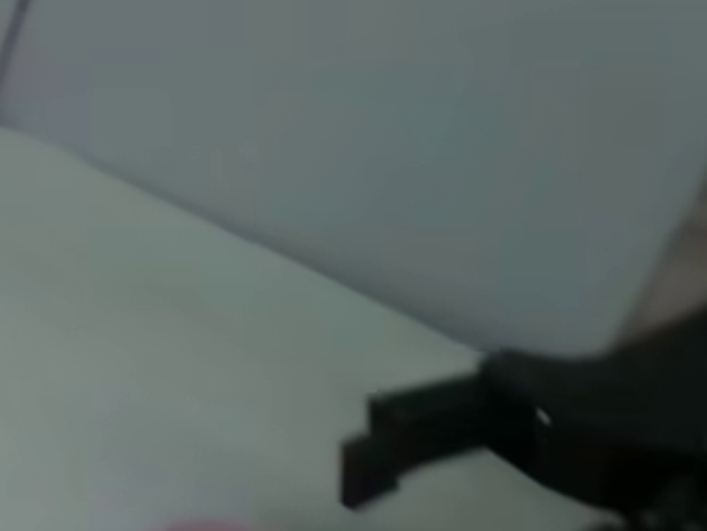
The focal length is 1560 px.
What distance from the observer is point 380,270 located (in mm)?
807

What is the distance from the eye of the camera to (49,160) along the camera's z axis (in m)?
0.819

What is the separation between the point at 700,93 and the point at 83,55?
1.015 feet

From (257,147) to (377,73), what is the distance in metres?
0.074

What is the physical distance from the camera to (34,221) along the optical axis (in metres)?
0.715

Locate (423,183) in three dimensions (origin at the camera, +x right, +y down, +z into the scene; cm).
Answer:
(3.5, -4.1, 79.1)

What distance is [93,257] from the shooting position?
0.700 metres

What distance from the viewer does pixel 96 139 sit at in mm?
824

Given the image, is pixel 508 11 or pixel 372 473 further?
pixel 508 11

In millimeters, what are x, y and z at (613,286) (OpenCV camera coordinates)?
(127, 11, 782)

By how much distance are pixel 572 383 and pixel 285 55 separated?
16.63 inches

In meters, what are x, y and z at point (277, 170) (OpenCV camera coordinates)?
(-0.039, -0.049, 0.806)

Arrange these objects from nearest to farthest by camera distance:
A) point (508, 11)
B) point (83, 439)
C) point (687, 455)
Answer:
point (687, 455) → point (83, 439) → point (508, 11)

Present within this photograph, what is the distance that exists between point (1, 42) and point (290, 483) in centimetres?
35.2

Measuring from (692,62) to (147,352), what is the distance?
30.1 cm

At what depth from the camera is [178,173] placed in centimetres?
81.9

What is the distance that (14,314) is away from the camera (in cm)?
59.7

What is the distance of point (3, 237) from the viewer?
2.230 ft

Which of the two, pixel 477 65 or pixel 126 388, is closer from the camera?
pixel 126 388

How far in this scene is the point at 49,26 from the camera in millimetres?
814

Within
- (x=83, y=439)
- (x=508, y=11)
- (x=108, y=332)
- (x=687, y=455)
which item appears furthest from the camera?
(x=508, y=11)

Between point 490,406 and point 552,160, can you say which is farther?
point 552,160

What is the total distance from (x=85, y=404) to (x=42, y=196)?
0.771ft
